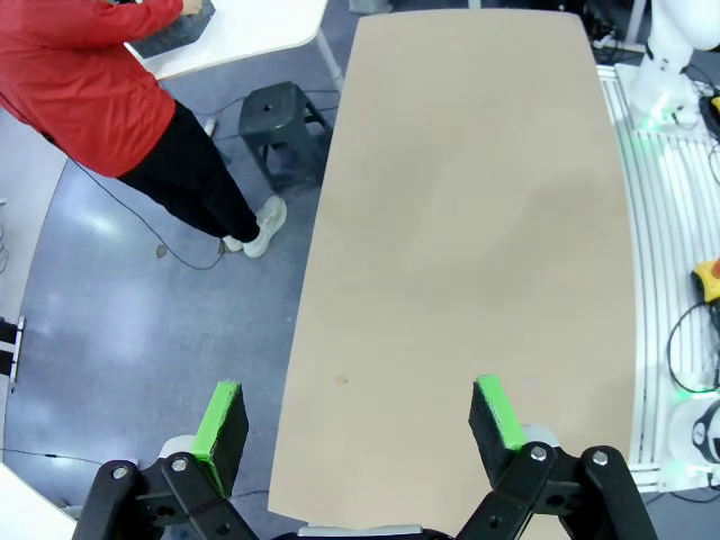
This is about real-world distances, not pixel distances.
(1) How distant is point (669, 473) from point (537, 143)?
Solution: Straight line: 71.9 centimetres.
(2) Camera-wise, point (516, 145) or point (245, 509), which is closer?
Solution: Point (516, 145) is closer to the camera.
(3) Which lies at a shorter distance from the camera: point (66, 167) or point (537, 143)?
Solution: Point (537, 143) is closest.
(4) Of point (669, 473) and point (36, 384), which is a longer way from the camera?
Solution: Point (36, 384), I'd say.
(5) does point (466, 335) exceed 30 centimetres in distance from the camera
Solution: yes
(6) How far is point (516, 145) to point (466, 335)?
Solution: Around 38.8 centimetres, point to point.
